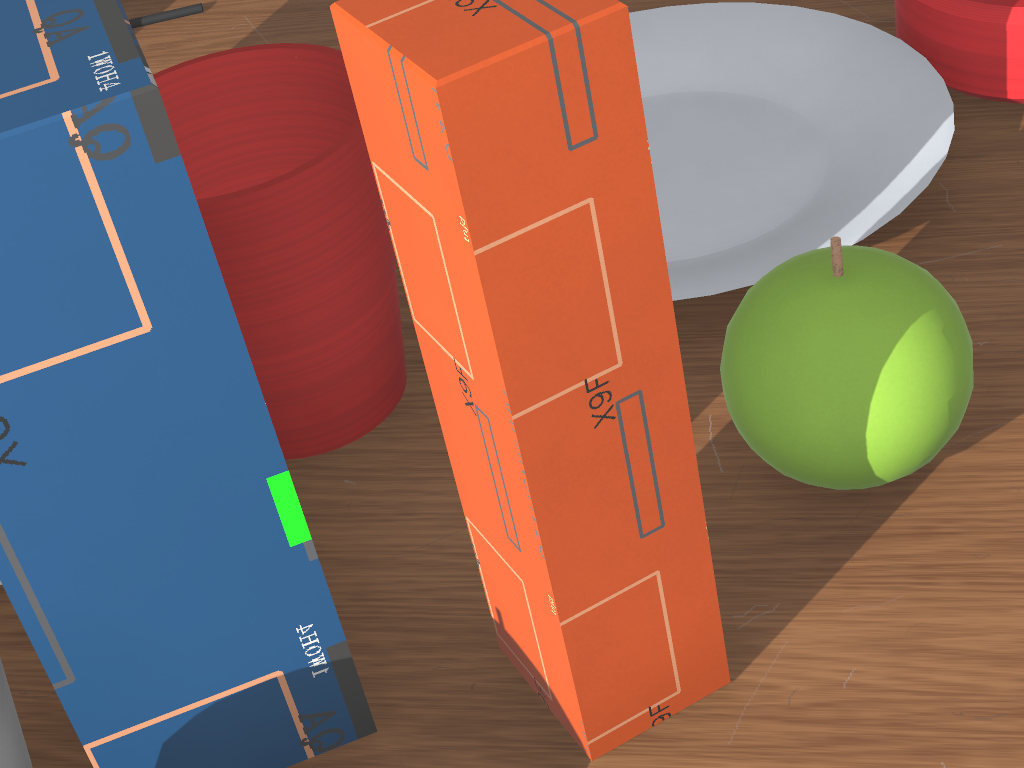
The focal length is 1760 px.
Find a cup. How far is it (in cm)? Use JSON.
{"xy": [295, 234], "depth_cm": 44.6}
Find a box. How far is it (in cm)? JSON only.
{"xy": [548, 340], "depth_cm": 32.7}
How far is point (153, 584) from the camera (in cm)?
36.6
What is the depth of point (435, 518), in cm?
46.8
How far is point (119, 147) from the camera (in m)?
0.311
